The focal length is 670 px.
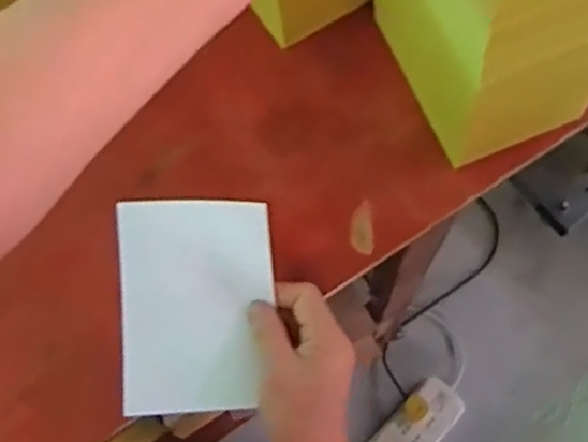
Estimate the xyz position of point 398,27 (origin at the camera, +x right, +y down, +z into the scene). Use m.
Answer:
(0.085, -0.157, 0.543)

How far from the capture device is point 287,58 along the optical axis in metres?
0.589

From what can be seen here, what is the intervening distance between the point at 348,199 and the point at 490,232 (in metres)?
0.922

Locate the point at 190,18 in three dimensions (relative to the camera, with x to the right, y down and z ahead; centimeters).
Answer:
(-4.5, -8.7, 29.1)

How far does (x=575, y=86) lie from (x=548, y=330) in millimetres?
896

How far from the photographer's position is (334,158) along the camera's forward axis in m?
0.556

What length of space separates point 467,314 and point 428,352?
110 mm

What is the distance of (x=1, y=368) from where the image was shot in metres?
0.514

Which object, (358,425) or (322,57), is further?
(358,425)

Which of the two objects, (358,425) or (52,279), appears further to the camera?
(358,425)

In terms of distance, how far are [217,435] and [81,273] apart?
0.537m

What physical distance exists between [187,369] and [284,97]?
248 millimetres

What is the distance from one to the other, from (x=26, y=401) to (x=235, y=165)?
9.62 inches

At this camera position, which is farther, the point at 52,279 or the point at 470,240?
the point at 470,240

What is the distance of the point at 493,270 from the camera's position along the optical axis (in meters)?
1.381

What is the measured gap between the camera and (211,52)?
23.32 inches

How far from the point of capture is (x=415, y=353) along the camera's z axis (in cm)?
136.7

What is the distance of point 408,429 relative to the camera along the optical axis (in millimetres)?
1275

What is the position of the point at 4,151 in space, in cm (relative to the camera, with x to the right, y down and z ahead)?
(-11.6, -2.8, 27.1)

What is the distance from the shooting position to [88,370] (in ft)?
1.689

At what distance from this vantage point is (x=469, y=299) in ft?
4.529
